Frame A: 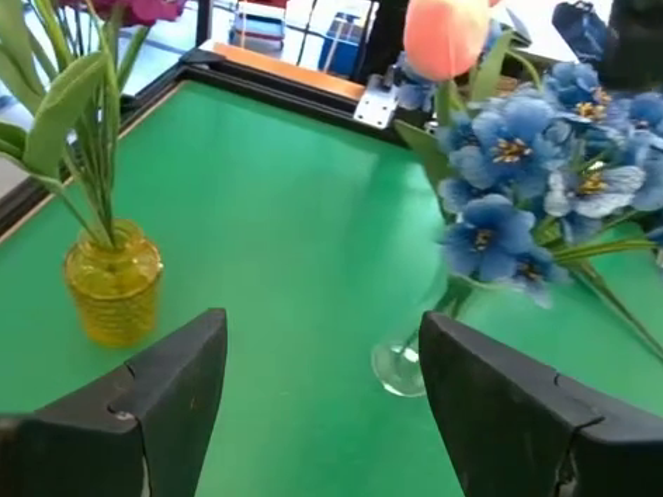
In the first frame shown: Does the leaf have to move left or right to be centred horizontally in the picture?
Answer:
right
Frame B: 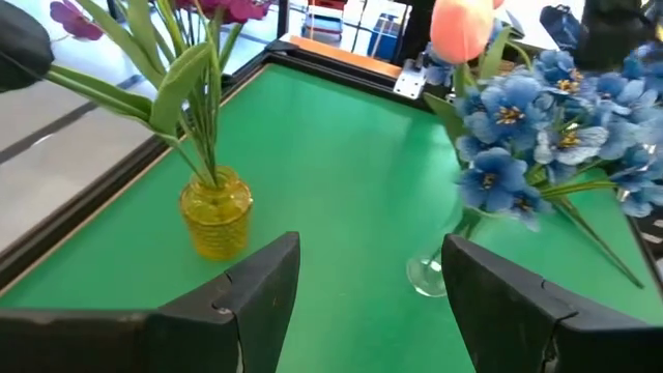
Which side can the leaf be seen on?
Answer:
left
